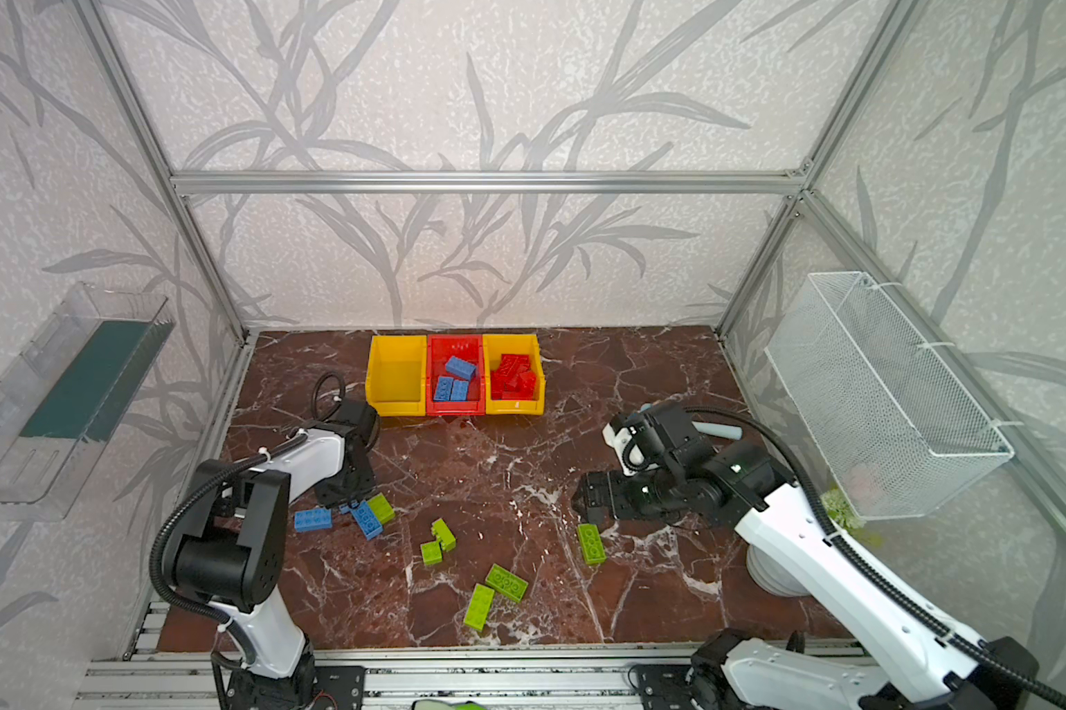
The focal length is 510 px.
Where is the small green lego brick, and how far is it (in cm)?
(431, 553), 87.4 cm
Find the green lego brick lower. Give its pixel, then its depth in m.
(500, 578), 0.841 m
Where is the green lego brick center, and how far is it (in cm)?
(441, 531), 88.7 cm
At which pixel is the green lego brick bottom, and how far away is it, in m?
(480, 604), 0.817 m
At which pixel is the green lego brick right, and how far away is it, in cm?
(594, 550), 87.3 cm
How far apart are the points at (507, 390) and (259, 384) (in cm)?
55.2
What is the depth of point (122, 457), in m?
0.857
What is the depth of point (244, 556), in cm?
48.2
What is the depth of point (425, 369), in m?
1.059
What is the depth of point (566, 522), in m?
0.926
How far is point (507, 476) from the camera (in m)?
0.985
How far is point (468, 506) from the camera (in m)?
0.944
